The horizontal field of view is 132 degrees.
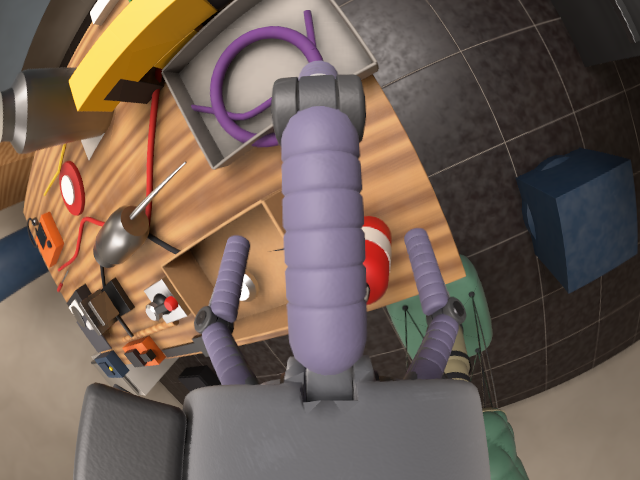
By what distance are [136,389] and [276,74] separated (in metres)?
2.224

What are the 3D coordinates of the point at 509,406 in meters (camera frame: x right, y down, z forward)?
(1.384, 1.216, 1.433)

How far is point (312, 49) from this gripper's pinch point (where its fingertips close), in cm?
32.9

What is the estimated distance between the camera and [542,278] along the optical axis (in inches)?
42.83

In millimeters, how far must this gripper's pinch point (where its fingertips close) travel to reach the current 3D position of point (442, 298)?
73

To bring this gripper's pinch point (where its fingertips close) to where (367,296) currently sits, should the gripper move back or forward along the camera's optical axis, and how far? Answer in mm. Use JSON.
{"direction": "forward", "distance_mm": 156}

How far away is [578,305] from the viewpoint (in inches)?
41.92

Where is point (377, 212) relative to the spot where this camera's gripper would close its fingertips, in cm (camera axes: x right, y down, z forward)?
(9.1, -2.4, 31.1)

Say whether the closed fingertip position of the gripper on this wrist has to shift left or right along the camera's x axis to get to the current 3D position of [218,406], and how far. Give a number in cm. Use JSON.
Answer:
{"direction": "left", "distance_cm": 2.1}

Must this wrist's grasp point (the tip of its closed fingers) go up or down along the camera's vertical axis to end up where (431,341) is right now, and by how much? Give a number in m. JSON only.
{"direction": "down", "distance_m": 0.062}

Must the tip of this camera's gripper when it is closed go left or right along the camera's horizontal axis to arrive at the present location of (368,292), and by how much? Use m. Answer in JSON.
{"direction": "right", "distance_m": 0.050}

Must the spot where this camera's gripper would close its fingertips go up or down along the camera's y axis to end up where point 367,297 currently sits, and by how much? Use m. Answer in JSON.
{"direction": "down", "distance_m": 0.081}

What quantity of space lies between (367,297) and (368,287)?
0.79 inches

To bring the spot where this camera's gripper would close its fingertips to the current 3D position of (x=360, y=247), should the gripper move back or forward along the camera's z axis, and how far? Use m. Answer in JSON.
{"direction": "back", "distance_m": 0.088}

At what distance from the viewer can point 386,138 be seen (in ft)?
1.290

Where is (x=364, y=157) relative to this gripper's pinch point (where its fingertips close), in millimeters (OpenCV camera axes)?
(67, -107, 282)

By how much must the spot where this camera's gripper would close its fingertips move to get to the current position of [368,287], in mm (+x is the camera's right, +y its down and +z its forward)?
(52, 74, 173)

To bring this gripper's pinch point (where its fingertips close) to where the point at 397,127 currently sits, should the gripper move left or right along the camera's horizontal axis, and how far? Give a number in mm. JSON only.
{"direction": "right", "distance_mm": 114}

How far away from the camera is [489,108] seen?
900 mm
